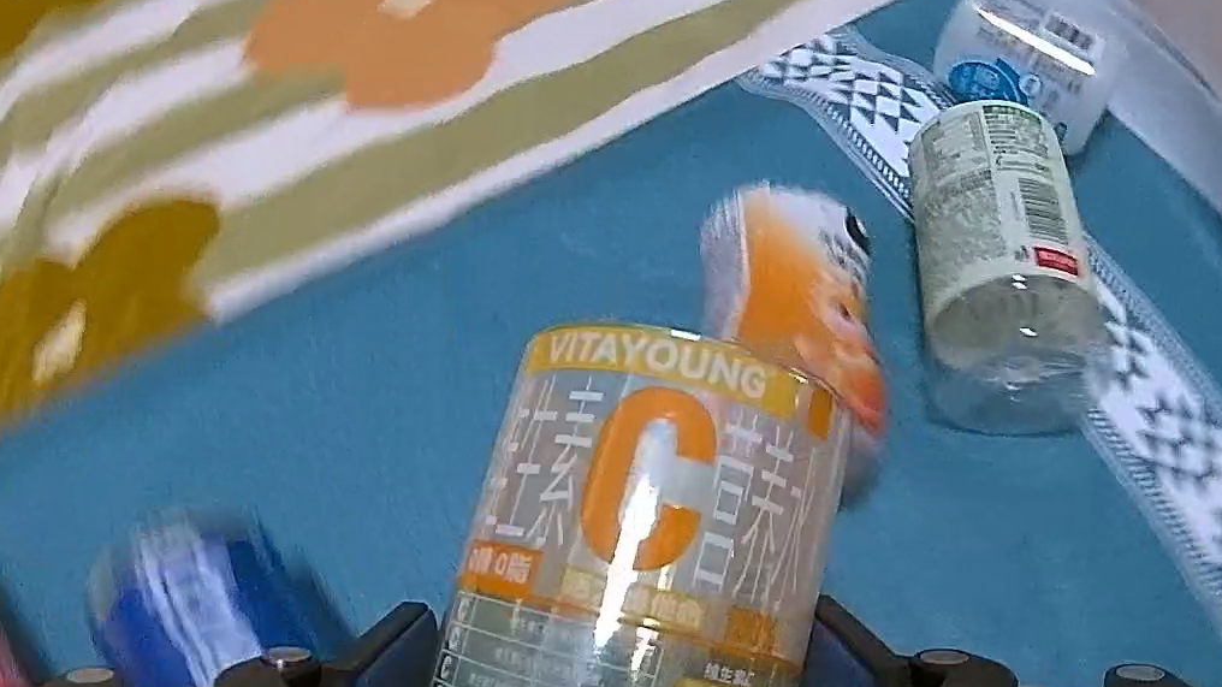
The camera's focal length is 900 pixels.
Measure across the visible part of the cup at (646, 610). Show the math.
Real span: about 5.1 cm
Endpoints: (462, 559), (806, 655)
Apparent span = sqrt((806 - 462)^2 + (655 - 559)^2) = 357 px
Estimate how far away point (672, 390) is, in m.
0.120
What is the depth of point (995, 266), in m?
0.257
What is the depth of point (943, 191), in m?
0.284
